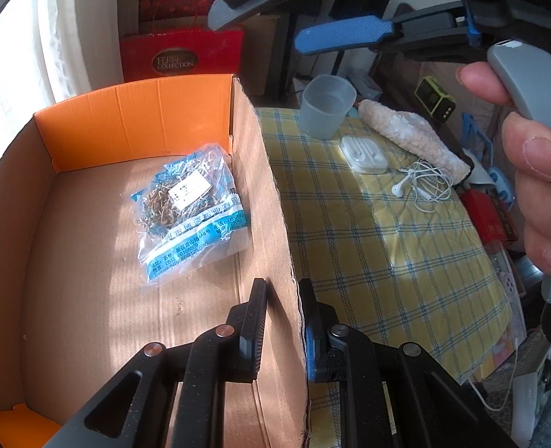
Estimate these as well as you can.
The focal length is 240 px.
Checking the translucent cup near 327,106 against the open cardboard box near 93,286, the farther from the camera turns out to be the translucent cup.
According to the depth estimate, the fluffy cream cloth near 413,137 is 27.2 centimeters from the camera.
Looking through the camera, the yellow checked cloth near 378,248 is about 21.8 centimeters away.
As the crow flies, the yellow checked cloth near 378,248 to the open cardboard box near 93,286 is 26.7 centimeters.
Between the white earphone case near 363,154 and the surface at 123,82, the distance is 49.9 centimeters.
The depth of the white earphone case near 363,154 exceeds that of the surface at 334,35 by 19.1 centimeters.
